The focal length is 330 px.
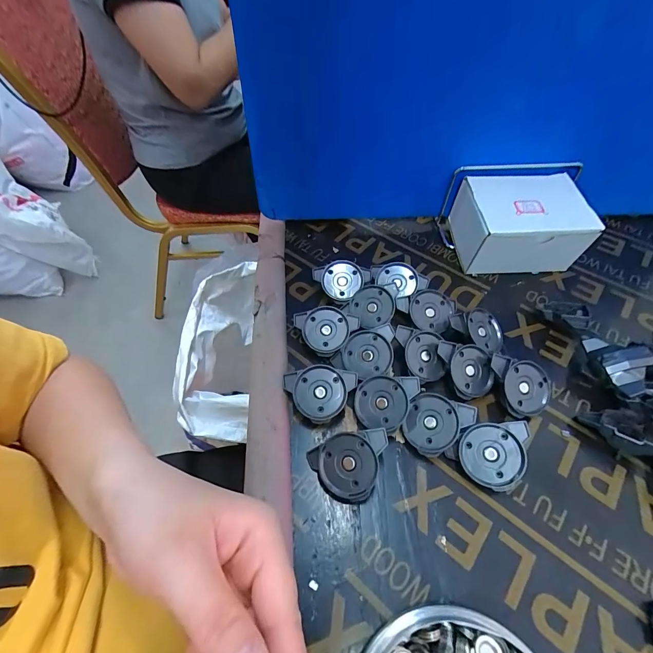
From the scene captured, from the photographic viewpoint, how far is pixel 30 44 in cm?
70.1

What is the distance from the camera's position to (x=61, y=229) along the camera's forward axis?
1293 mm

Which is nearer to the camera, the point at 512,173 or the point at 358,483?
the point at 358,483

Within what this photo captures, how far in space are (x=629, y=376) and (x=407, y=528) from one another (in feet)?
0.714

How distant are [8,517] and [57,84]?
0.977 meters

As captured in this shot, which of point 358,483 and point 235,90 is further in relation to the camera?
point 235,90

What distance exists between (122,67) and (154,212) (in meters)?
0.395

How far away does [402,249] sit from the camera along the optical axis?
40.0 cm

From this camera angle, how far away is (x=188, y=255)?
1042mm

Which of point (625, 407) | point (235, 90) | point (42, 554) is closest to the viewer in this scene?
point (42, 554)

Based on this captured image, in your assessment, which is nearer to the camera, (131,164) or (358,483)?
(358,483)

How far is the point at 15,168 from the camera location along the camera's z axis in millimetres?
1674

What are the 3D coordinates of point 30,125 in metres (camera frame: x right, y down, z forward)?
(-1.415, -0.963, 1.601)

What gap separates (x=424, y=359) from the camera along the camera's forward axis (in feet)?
0.966

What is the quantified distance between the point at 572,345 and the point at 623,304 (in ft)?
0.291

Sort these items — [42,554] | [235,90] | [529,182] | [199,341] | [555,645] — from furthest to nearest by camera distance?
1. [235,90]
2. [199,341]
3. [529,182]
4. [42,554]
5. [555,645]

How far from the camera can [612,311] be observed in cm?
34.1

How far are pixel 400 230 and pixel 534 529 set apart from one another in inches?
12.86

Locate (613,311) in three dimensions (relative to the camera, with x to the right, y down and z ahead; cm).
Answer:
(29.2, -1.5, 34.1)

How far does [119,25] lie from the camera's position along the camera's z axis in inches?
25.26

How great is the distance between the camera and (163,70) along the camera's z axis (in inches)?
28.37

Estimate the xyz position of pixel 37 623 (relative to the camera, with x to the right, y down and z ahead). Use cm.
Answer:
(-18.0, 18.5, 20.9)

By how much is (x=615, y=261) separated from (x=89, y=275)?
164.5 centimetres
